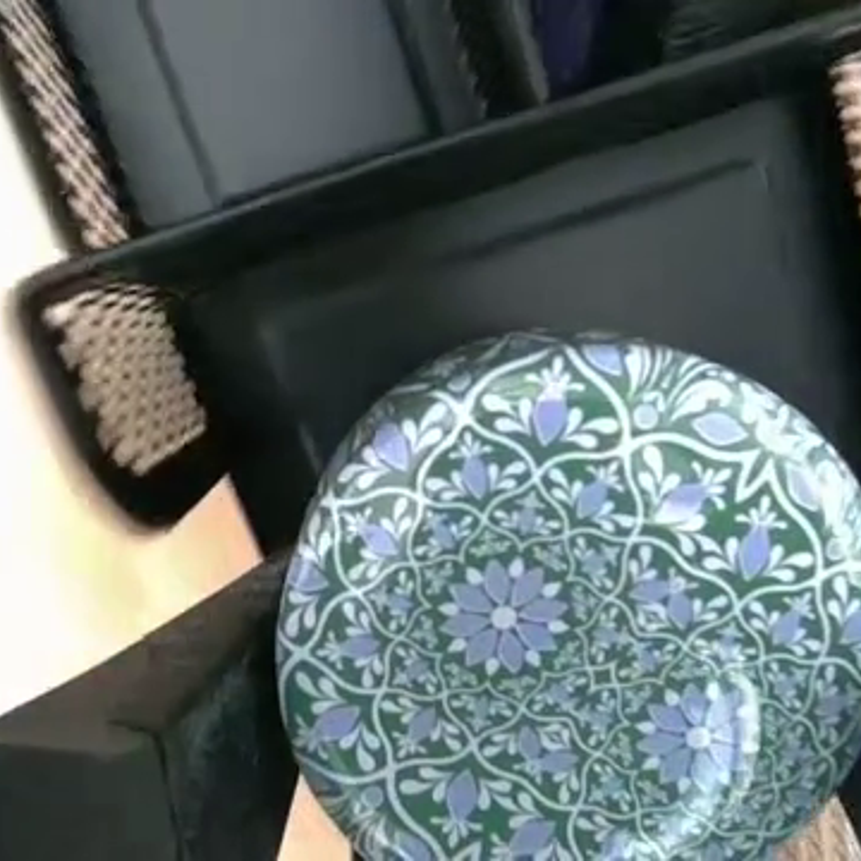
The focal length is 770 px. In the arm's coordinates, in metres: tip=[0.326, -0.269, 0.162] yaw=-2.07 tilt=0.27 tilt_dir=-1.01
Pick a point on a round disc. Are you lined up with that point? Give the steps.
Round disc: at (579, 596)
Going straight down, the gripper lands at: (549, 564)
Error right in the picture ≈ -0.004 m
Error up in the picture ≈ 0.005 m (measured parallel to the ground, though from here the point appears below the landing spot)
Picture right, in the arm's axes = (cos(yaw), sin(yaw)) = (cos(-2.07), sin(-2.07)) = (-0.479, -0.878)
Picture up, in the arm's axes = (-sin(yaw), cos(yaw)) = (0.878, -0.479)
Move = error right × picture right + error up × picture up = -0.004 × (-0.479, -0.878) + 0.005 × (0.878, -0.479) = (0.006, 0.001) m
Target = tip + move = (0.326, -0.269) + (0.006, 0.001) = (0.332, -0.268) m
Length of the move = √(0.006² + 0.001²) = 0.006 m
Lined up (within 0.02 m)? 0.006 < 0.02, so yes
